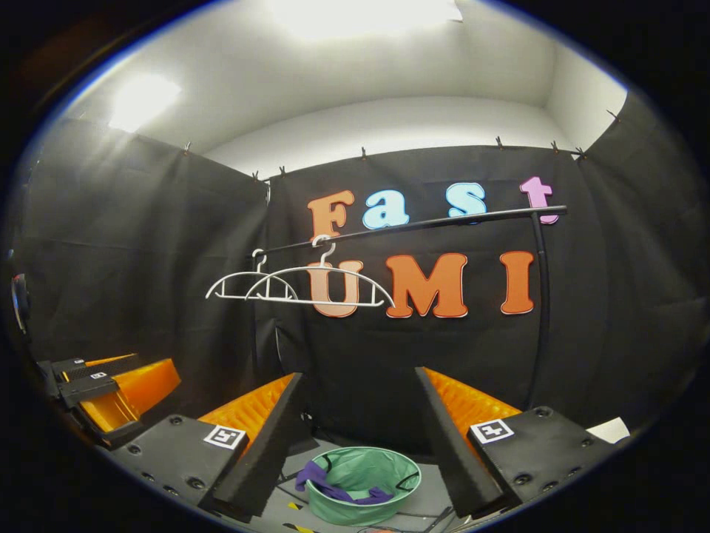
depth reading for pixel (197, 143) (centimetres): 236
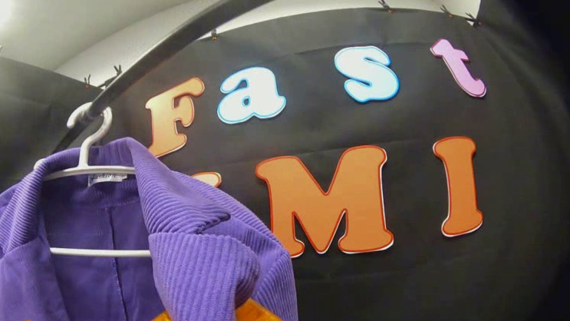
depth reading for pixel (216, 271) (centimetres): 10
